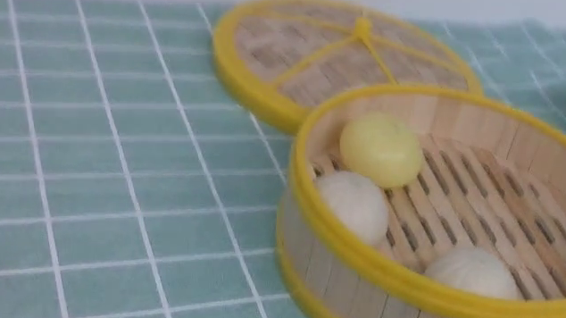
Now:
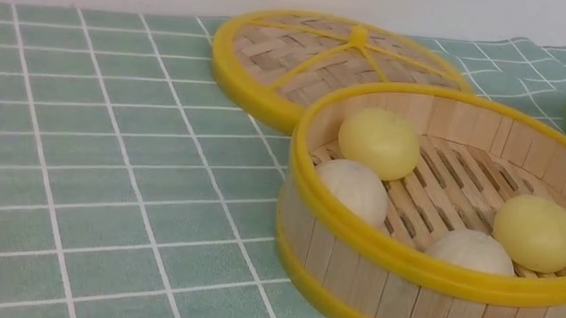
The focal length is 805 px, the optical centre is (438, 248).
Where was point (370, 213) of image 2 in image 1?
[370, 231]
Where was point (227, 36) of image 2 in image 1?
[228, 28]
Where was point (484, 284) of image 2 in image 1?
[485, 308]
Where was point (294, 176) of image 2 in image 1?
[294, 190]
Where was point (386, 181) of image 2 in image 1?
[388, 190]
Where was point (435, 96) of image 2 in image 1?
[439, 97]
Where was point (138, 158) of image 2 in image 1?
[137, 164]
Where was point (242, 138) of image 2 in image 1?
[243, 140]
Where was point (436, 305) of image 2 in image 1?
out of view
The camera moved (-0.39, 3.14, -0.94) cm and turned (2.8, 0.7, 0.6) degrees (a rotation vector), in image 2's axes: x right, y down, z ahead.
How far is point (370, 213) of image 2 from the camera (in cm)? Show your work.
In image 1: (370, 231)
Lens distortion: small
Without the rotation = (370, 231) rotated by (-2.8, -0.7, -0.6) degrees = (360, 271)
Parallax in y = 271 − 213 = 58 px
Pixels from centre = 271 − 248 = 23 px
Depth = (focal length × move down − pixels from centre × move ahead) / parallax = (805 × 3.14 − 23 × (-0.94)) / 58 = (2527.7 − (-21.62)) / 58 = 2549.32 / 58 = 44.0 cm
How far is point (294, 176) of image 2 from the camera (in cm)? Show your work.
In image 1: (294, 190)
Lens distortion: small
Without the rotation = (294, 190) rotated by (-2.8, -0.7, -0.6) degrees = (284, 231)
Parallax in y = 231 − 176 = 55 px
Pixels from centre = 231 − 248 = -17 px
Depth = (focal length × move down − pixels from centre × move ahead) / parallax = (805 × 3.14 − (-17) × (-0.94)) / 55 = (2527.7 − 15.98) / 55 = 2511.72 / 55 = 45.7 cm
